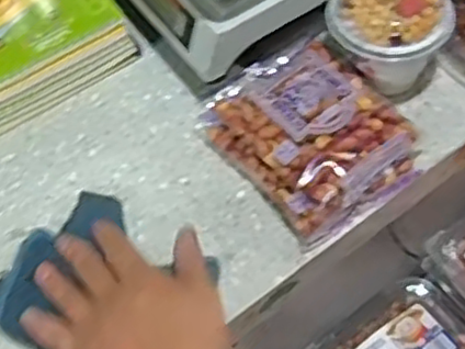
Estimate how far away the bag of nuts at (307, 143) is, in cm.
57.4
